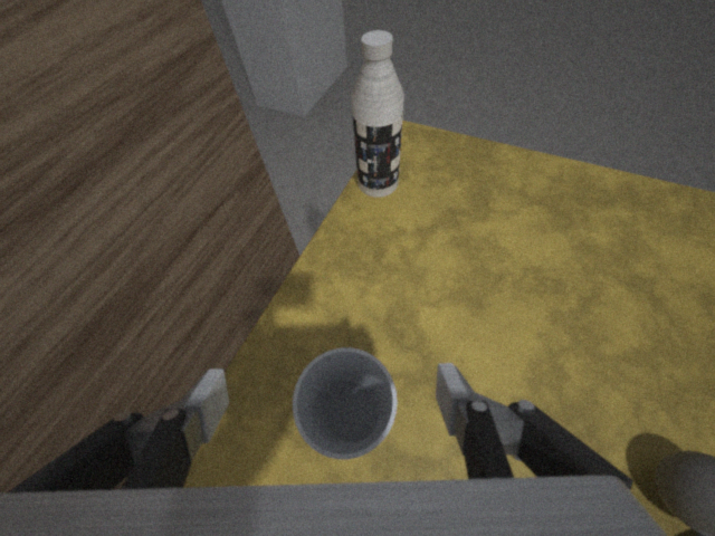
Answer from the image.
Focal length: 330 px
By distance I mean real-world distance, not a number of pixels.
How far is it from the point at [315, 187] over to the point at [97, 146]? No need to be exact.
The distance separating the point at [315, 187] and the point at [97, 146] is roughly 134 centimeters.

Say the depth of the point at [565, 354]. No need to be exact.
From where the picture was taken, the point at [565, 354] is about 34 centimeters away.

What is the depth value of the point at [389, 305]? No need to be exact.
The distance from the camera to the point at [389, 305] is 38 centimeters.

In this picture, how far from the camera is the point at [315, 187]? No need to be exact.
Looking through the camera, the point at [315, 187] is about 178 centimeters away.

I want to know how far the cup near [344, 403] is from the camera. No need to be exact.
The cup near [344, 403] appears at a camera distance of 32 centimeters.

How much farther away does the bottle near [378, 117] sit than the ball near [688, 488]? No need to be exact.
The offset in depth of the bottle near [378, 117] relative to the ball near [688, 488] is 12 centimeters.

What's the distance from my viewpoint to the point at [555, 314]? No need to be exact.
The camera sees the point at [555, 314] at a depth of 36 centimeters.

